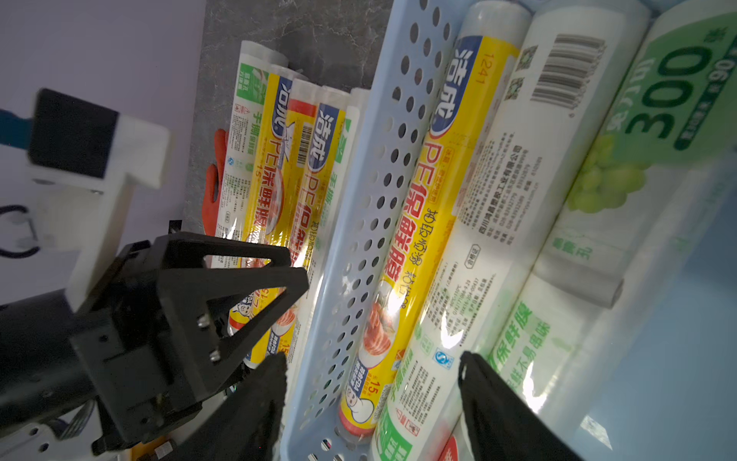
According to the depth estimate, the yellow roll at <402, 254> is 17.8 centimetres from the camera.
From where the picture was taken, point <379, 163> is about 14.8 centimetres away.
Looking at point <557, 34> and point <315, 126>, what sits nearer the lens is point <557, 34>.
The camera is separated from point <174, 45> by 40.7 centimetres.
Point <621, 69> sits 11.0 centimetres from the camera.
